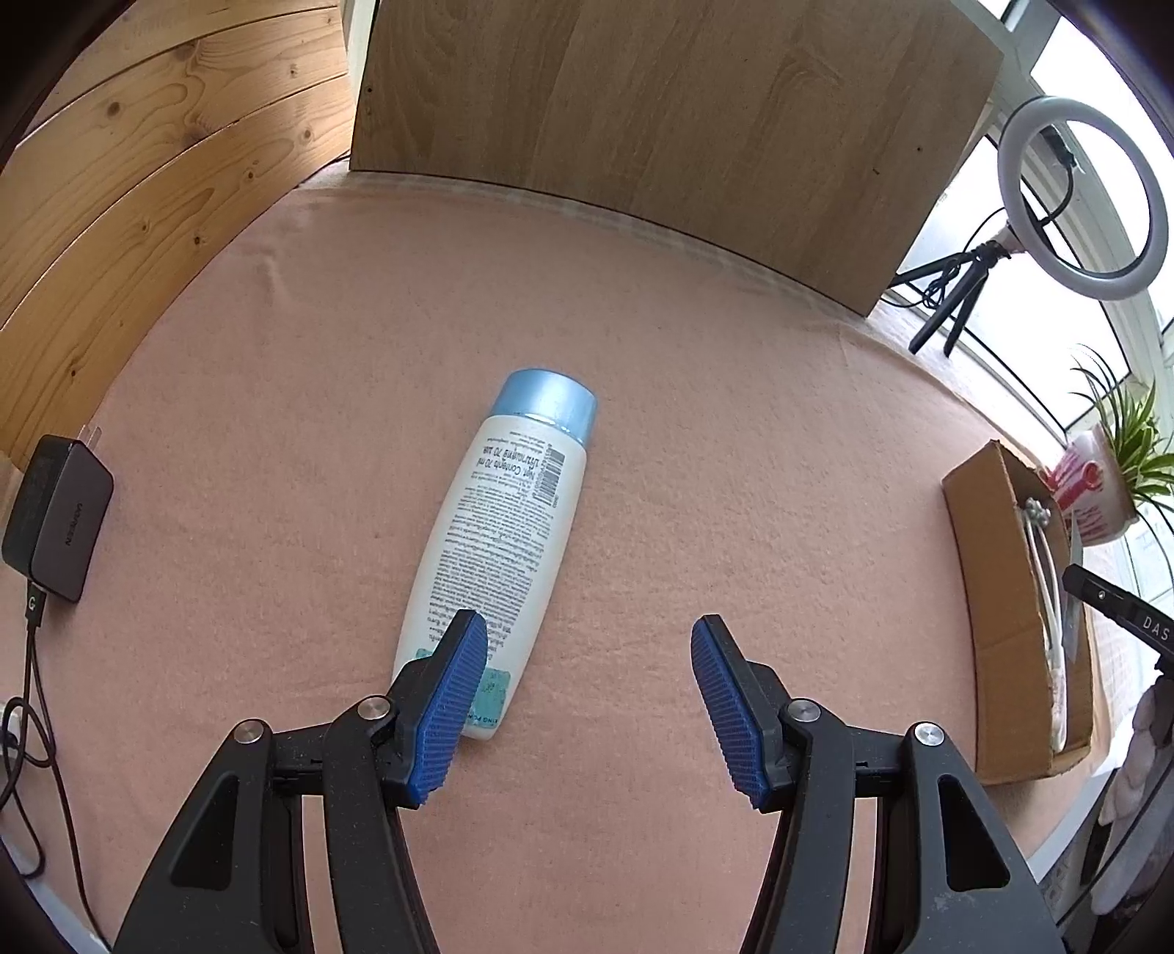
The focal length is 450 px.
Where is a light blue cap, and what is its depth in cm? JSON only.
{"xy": [552, 398], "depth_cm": 17.5}
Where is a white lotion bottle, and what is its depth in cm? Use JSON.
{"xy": [495, 548], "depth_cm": 14.4}
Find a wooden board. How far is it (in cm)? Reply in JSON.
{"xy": [797, 170], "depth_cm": 28.9}
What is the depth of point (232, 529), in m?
0.140
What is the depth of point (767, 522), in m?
0.215
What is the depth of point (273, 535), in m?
0.146
